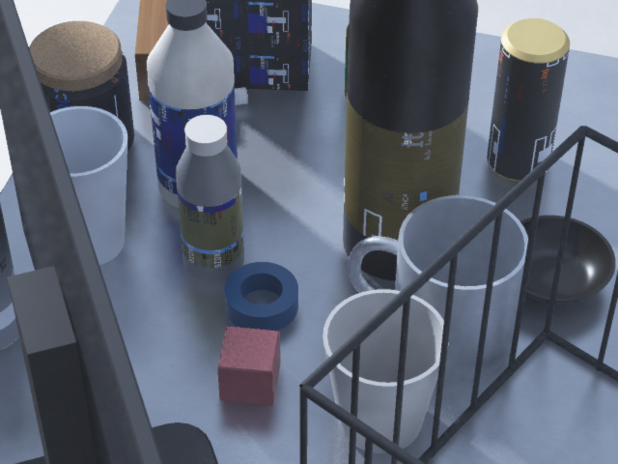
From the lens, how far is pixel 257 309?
1121mm

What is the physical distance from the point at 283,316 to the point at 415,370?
117 mm

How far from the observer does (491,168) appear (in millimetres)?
1248

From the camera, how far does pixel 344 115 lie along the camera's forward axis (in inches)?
51.16

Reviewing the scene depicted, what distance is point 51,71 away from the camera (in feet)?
3.875

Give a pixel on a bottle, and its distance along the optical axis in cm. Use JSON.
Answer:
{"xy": [187, 86], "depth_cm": 112.6}

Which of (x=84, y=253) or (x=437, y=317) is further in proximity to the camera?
(x=437, y=317)

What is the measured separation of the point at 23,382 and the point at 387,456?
0.888 feet

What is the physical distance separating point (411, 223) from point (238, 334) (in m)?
0.148

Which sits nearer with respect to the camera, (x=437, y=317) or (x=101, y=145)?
(x=437, y=317)

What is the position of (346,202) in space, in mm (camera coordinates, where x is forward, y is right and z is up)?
(1152, 28, 23)

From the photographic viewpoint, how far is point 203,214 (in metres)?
1.114

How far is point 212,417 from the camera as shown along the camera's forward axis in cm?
107.6

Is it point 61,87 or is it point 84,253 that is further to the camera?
point 61,87

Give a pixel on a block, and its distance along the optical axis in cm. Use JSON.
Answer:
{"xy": [249, 365], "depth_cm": 105.9}

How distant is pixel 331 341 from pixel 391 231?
13.6cm

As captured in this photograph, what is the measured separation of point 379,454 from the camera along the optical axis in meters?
1.054

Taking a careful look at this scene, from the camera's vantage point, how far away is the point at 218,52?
1.133m

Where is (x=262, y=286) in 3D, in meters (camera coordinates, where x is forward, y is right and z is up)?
(1.157, -0.036, -0.042)
